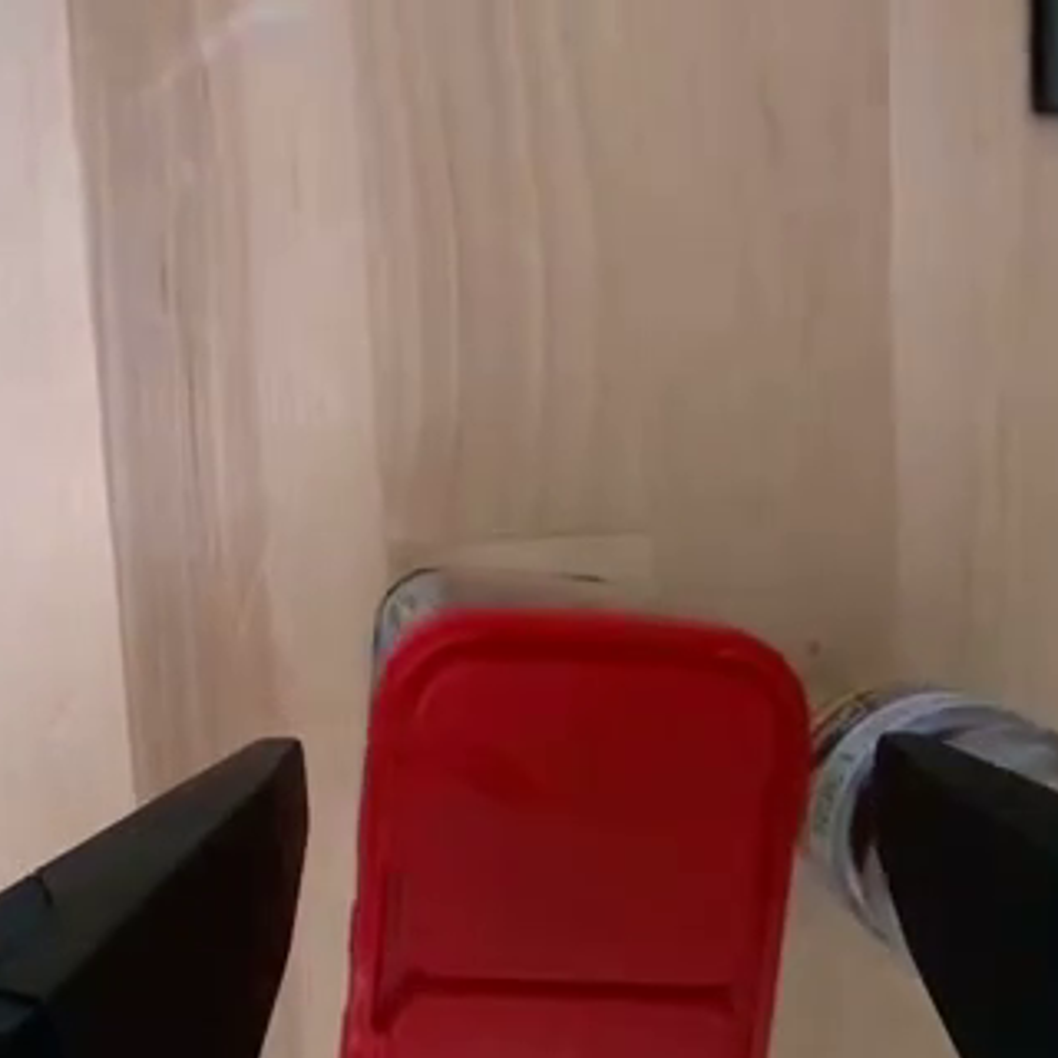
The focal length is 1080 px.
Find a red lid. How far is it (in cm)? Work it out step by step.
Pixel: (586, 762)
Opposite edges: (359, 887), (781, 921)
Span in the image = sqrt((781 - 359)^2 + (921 - 887)^2) = 423 px
True span: about 4.6 cm
Distance = focal length * true span / span in the image = 1080 * 4.6 / 423 = 11.7 cm
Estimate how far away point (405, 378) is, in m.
0.185
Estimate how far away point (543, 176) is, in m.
0.184
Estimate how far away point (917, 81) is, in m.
0.188
